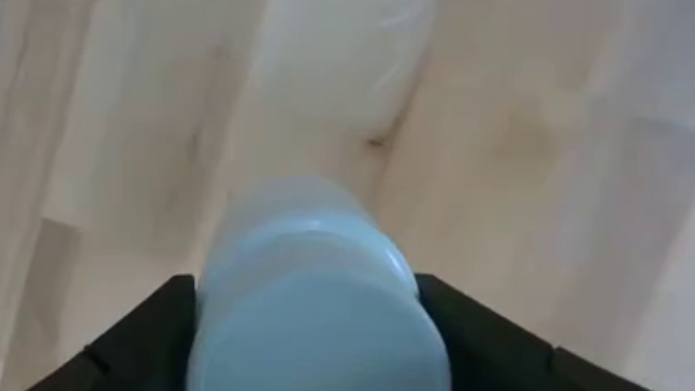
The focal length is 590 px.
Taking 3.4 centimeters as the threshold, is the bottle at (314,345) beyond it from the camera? Yes.
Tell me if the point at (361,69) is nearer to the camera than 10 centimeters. No.
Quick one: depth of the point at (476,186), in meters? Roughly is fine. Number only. 0.17
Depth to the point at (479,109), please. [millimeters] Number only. 168
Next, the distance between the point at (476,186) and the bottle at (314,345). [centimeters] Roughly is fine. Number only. 10
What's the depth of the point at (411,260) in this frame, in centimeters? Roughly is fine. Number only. 17
